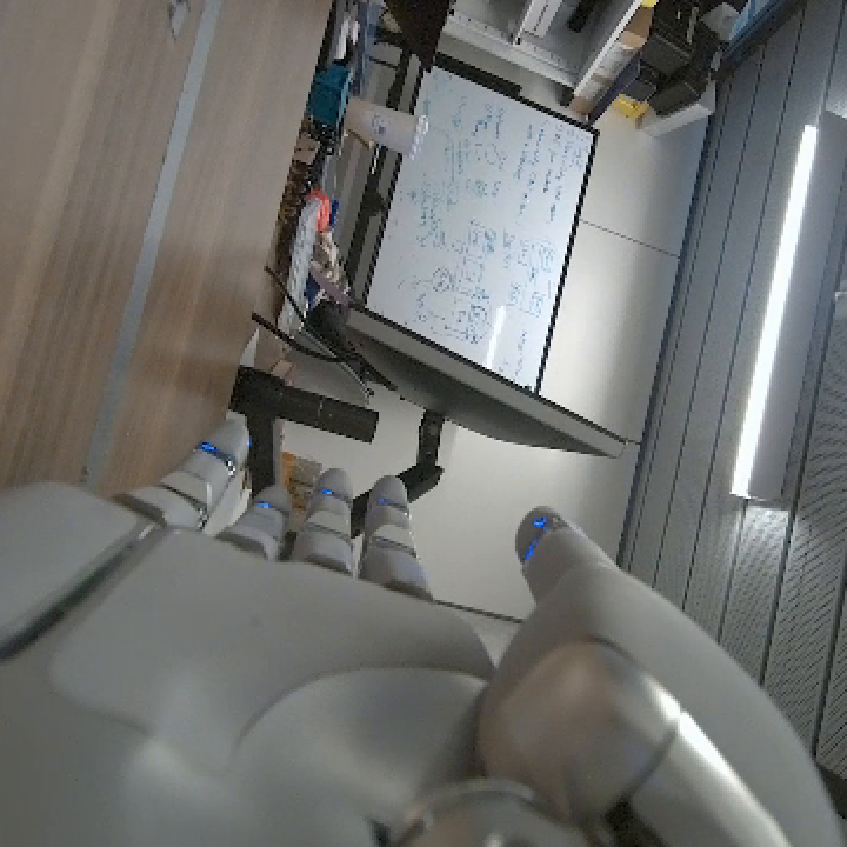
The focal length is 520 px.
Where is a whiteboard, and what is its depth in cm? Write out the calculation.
Location: (474, 248)
Edges: (391, 203), (569, 250)
Size in pixels = sqrt((569 - 391)^2 + (250 - 203)^2) = 184 px
True size: about 76.0 cm
Depth = focal length * true size / size in pixels = 520 * 76.0 / 184 = 214.8 cm
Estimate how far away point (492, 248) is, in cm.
213.2
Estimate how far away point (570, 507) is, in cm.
246.1
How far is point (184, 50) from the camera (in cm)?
22.9
